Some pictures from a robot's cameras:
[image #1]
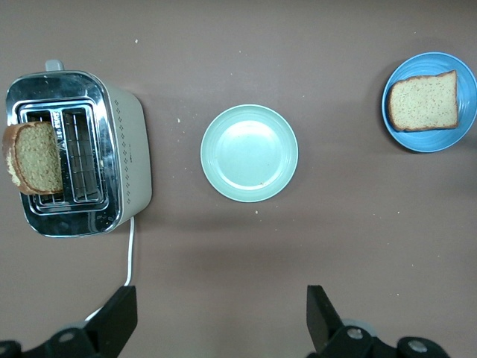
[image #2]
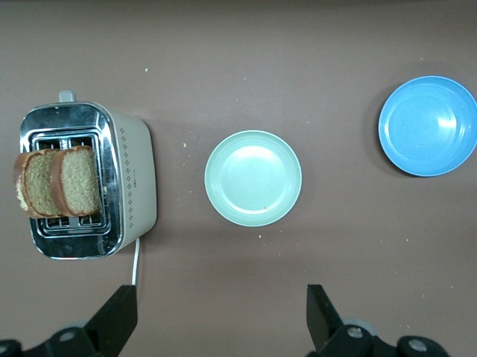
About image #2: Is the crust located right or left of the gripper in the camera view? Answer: left
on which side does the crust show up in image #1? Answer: left
